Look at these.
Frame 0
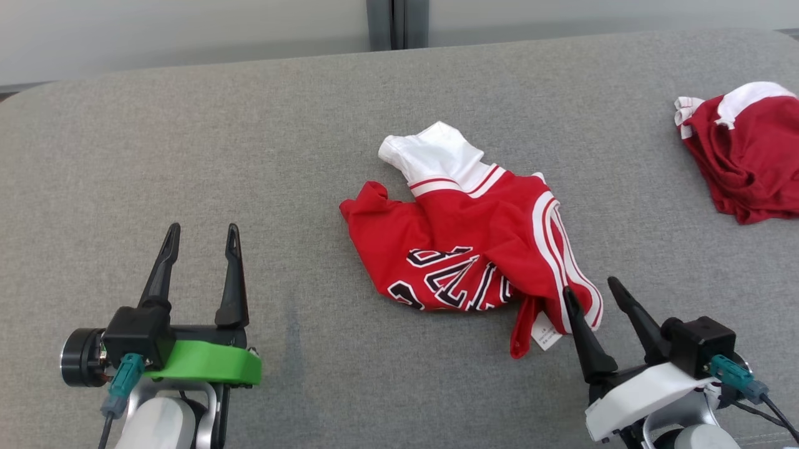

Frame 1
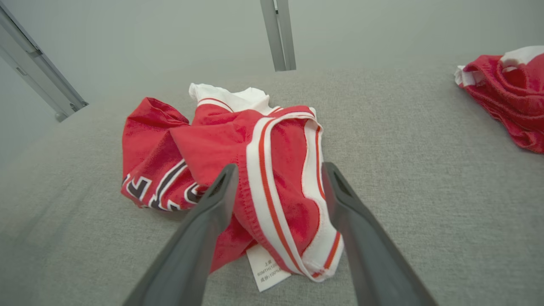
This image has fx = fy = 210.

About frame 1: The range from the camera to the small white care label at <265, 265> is 6.3 inches.
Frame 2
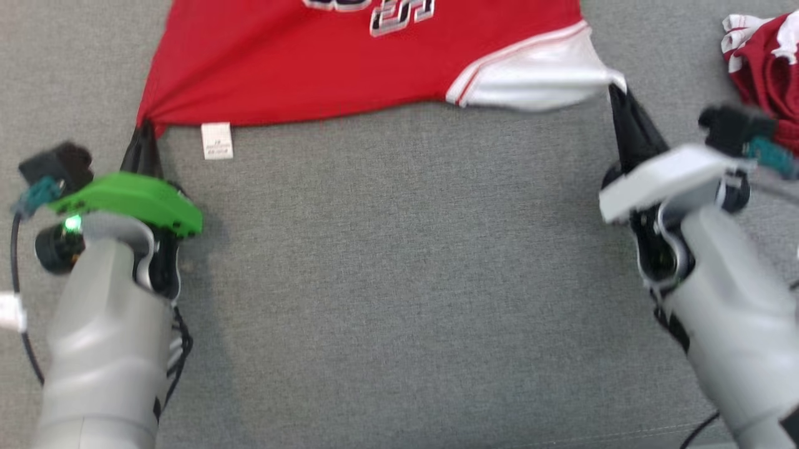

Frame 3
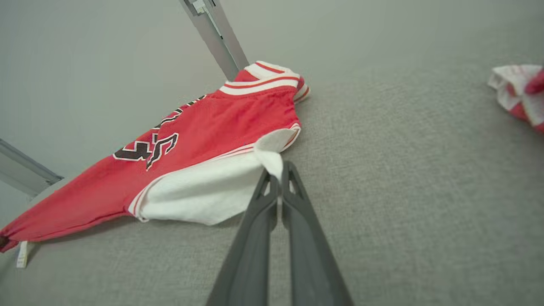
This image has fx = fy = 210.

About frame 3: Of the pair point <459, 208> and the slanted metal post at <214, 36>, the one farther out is the slanted metal post at <214, 36>.
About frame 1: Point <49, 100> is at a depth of 35.4 inches.
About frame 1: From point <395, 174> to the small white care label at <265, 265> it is 5.4 inches.
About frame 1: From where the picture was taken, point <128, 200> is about 9.3 inches away.
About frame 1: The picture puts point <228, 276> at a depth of 6.4 inches.
